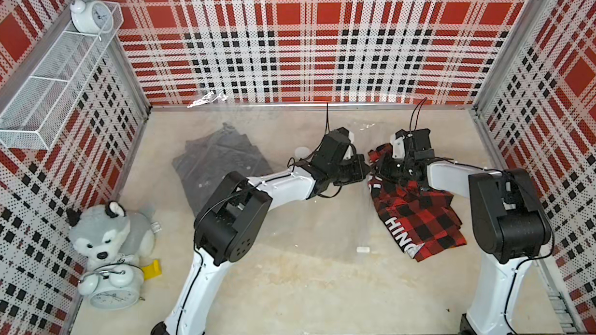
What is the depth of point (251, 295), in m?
0.847
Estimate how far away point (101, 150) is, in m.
1.025
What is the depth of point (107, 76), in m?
1.059
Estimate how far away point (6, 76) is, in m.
0.688
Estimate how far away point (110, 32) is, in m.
0.865
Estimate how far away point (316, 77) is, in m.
1.218
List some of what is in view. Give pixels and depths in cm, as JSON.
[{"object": "grey husky plush toy", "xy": [107, 233], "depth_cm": 73.9}, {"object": "white wire mesh shelf", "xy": [34, 118], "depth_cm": 69.4}, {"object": "white alarm clock on shelf", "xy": [89, 15], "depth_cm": 81.0}, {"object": "yellow small block", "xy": [153, 270], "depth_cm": 85.0}]
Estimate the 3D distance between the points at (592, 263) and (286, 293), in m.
0.711
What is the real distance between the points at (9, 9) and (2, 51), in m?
0.091
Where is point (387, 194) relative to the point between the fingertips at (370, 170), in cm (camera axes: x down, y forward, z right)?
6.7, 0.2, 4.7
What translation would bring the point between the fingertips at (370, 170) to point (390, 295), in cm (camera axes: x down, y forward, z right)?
28.5, -13.7, 2.0
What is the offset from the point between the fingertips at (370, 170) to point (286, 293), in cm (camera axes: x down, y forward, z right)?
28.2, -13.5, -22.8
